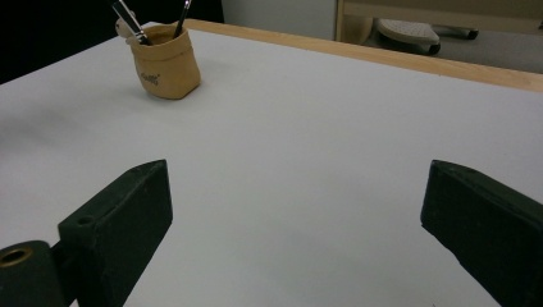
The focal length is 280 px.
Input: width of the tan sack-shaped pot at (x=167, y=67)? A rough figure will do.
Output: 0.08 metres
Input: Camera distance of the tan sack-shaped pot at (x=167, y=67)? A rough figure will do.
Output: 0.35 metres
